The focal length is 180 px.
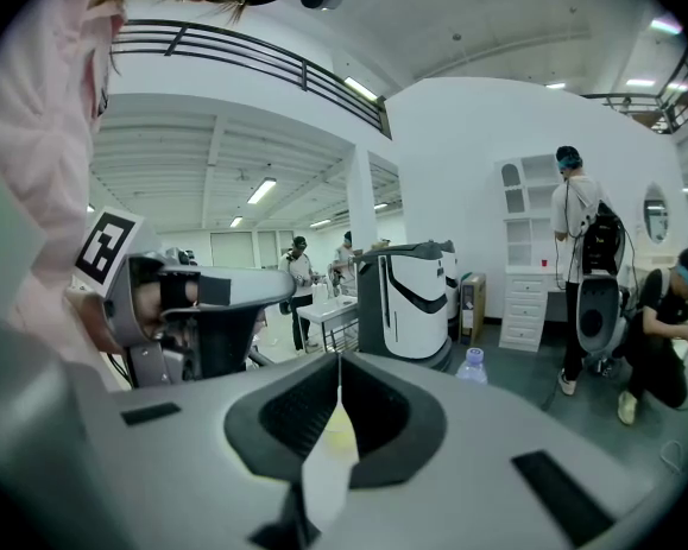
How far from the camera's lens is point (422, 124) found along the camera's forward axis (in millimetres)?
1955

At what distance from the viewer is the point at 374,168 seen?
2.88 m

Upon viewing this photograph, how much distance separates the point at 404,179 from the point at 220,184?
3144mm

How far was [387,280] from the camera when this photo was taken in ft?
4.18

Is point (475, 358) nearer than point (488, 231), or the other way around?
point (475, 358)

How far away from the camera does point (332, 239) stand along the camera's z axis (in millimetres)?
5826

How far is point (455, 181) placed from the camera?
6.085 feet

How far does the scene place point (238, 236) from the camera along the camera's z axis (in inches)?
218.44

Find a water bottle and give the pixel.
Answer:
(472, 367)

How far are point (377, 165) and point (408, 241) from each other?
1.24 metres

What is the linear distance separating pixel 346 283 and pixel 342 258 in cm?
39.3

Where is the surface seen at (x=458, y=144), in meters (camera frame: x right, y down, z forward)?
(1.452, -1.621, 1.704)

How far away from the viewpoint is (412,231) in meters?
2.44

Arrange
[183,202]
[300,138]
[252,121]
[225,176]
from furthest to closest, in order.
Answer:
[183,202] → [225,176] → [300,138] → [252,121]

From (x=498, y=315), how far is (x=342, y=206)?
455.2 cm

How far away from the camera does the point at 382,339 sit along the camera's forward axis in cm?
136.2

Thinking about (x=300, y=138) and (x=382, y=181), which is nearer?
(x=300, y=138)

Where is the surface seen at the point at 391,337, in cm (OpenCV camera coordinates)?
(35.4, 47.2, 128.6)
